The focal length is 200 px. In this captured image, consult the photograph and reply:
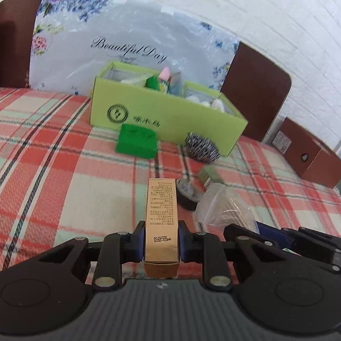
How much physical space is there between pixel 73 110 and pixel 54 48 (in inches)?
7.18

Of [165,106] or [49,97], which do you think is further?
[49,97]

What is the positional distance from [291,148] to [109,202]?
535mm

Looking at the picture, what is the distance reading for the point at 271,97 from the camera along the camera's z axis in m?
0.479

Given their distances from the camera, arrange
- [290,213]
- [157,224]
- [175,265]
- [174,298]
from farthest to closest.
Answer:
[290,213] → [157,224] → [175,265] → [174,298]

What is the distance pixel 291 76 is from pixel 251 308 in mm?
635

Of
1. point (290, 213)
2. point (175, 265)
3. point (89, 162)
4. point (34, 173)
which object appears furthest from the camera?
point (290, 213)

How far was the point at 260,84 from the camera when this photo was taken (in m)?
0.454

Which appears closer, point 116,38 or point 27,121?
point 27,121

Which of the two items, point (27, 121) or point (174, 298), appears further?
point (27, 121)

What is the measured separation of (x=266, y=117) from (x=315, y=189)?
0.263m

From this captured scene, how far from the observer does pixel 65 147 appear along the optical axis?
251 millimetres

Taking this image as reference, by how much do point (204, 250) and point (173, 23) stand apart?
0.441m

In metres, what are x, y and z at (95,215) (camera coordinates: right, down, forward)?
(-0.080, 0.047, 0.193)

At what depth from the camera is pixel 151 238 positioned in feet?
0.391

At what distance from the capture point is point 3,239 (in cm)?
12.5

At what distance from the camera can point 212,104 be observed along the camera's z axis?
1.044 ft

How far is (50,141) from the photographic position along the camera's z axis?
24.9 centimetres

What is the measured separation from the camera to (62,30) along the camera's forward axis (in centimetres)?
29.9

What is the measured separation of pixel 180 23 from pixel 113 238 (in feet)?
1.442

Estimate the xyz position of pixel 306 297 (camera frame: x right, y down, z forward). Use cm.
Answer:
(4.6, 4.1, 4.2)

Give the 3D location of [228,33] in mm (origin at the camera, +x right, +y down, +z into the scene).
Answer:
(147, -339, 380)

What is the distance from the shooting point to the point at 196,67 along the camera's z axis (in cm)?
41.1
